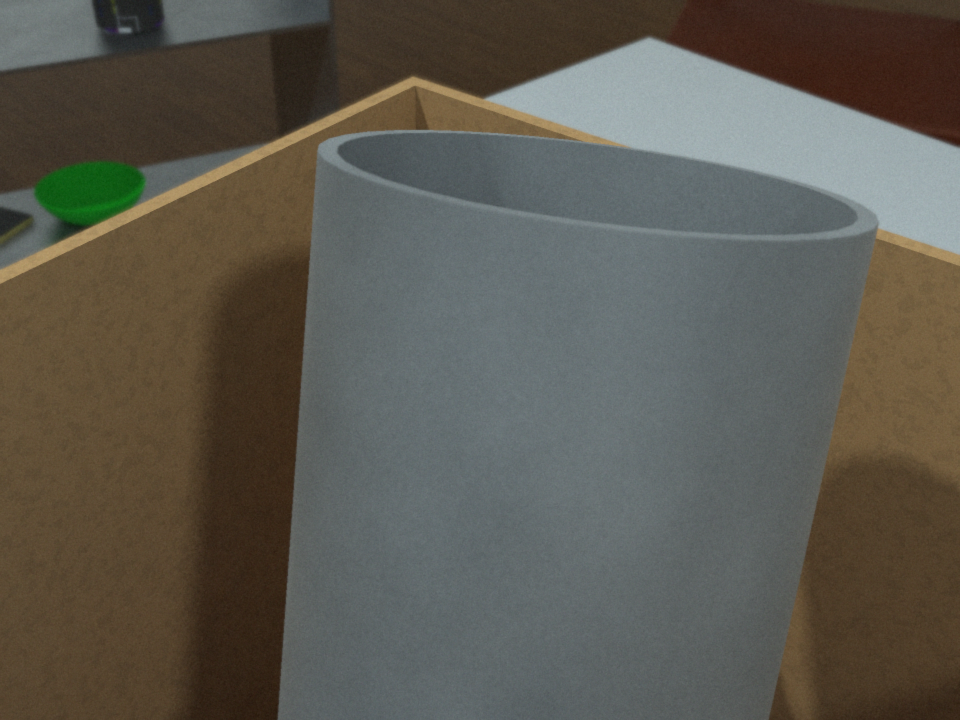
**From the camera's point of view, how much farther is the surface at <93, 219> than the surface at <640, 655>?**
133.9 cm

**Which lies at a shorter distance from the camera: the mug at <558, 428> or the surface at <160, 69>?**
the mug at <558, 428>

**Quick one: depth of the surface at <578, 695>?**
16.4 cm

